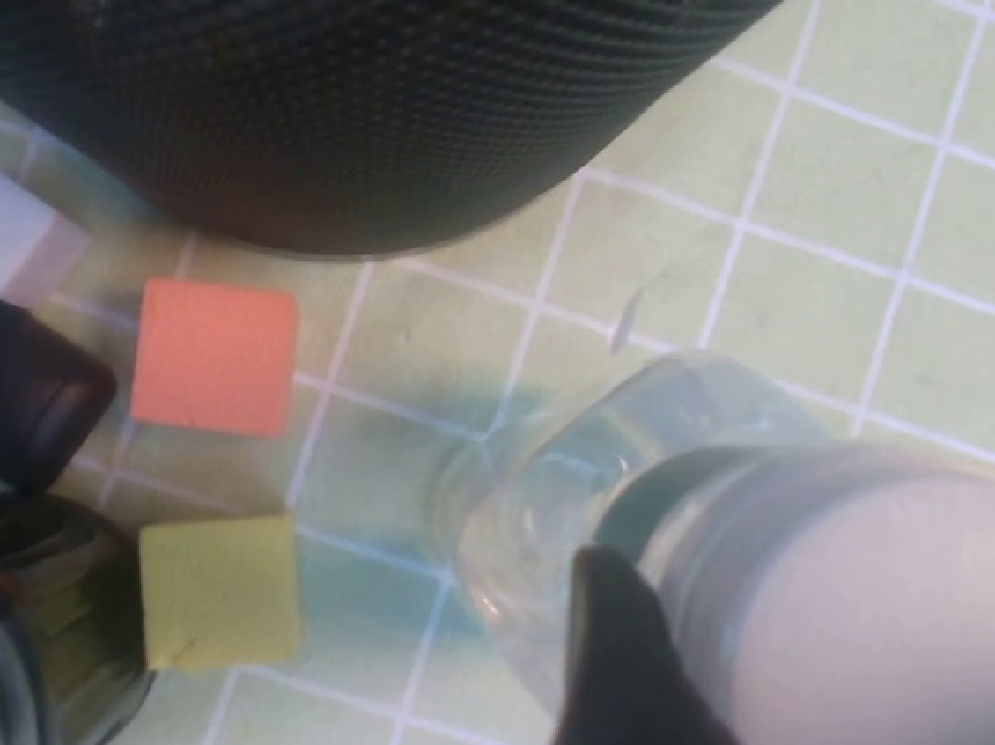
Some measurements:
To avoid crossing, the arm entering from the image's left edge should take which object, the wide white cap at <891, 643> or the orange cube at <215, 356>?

the orange cube

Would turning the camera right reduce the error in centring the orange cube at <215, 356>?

no

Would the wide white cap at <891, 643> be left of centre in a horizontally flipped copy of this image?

yes

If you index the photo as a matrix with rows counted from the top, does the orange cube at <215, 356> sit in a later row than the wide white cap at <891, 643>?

no

